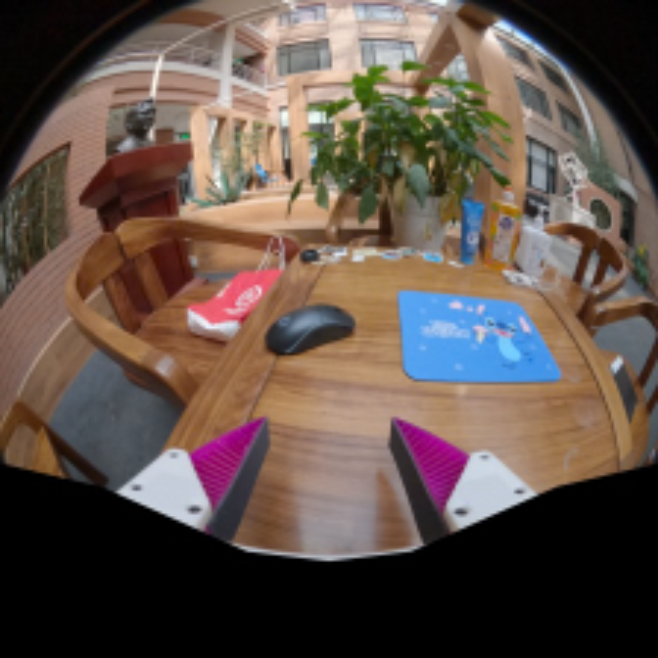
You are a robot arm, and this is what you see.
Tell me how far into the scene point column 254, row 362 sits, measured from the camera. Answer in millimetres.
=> 317 millimetres from the camera.
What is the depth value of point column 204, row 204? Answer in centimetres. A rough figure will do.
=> 267 centimetres or so.
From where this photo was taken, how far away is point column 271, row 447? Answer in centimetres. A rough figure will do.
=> 22 centimetres from the camera.
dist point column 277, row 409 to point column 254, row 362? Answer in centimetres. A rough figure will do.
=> Roughly 8 centimetres in a straight line.
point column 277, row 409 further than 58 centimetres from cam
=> No
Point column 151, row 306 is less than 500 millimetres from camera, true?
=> No
